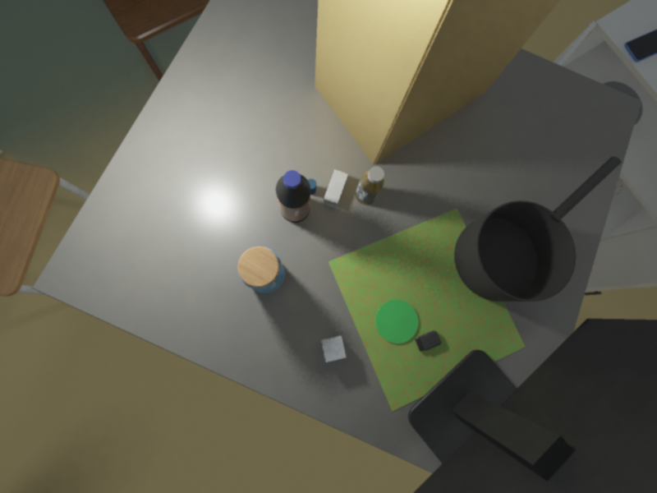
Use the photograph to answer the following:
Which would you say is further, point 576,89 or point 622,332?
point 576,89

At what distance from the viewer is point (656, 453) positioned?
400 millimetres

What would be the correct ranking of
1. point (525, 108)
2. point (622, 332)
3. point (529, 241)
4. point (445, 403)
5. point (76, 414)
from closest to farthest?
point (622, 332)
point (445, 403)
point (529, 241)
point (525, 108)
point (76, 414)

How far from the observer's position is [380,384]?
0.747 m

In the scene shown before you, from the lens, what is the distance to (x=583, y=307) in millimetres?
1717

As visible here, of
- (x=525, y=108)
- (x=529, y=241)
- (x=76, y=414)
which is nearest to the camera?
(x=529, y=241)

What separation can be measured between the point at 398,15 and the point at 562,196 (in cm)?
62.4

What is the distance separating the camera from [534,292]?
29.76 inches

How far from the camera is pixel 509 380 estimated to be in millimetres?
757

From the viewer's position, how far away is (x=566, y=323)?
2.611 feet

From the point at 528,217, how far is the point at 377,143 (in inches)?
14.31

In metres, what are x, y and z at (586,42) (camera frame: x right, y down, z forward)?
(0.871, -0.688, 1.208)

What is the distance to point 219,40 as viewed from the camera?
0.869m

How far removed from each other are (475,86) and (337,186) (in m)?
0.371

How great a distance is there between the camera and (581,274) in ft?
2.688

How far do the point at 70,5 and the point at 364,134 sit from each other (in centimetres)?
201.2

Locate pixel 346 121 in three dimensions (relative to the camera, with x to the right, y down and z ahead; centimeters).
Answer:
(4.1, -28.8, 82.4)

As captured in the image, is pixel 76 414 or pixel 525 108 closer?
pixel 525 108

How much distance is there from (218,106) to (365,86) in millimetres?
372

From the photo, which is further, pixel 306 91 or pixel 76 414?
pixel 76 414

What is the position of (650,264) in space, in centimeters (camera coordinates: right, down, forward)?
(99.6, 5.7, 110.7)

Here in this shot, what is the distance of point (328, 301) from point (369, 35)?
49.8 centimetres

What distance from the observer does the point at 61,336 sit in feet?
5.070
